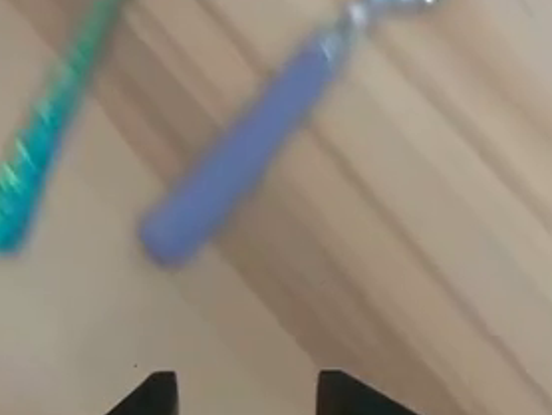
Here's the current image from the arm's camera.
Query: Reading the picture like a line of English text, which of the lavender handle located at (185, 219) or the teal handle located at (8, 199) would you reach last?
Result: The lavender handle
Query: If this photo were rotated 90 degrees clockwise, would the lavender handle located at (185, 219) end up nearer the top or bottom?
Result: Top
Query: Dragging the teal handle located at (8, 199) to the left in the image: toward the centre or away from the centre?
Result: Away from the centre
